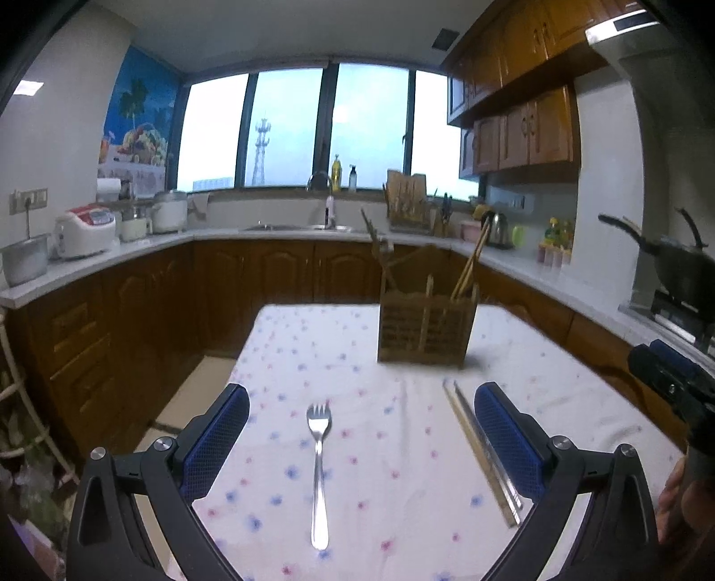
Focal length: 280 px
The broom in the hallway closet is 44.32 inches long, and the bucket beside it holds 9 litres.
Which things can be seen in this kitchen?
There is a table with a spotted cover, a fork, a pair of long sticks, a slatted holder, wooden cabinets, a sink, a rice cooker and a wok.
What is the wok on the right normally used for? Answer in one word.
Cooking
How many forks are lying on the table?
There is one fork on the table.
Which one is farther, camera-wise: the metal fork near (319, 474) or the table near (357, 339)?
The table
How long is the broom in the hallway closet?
The broom is 44.32 inches long.
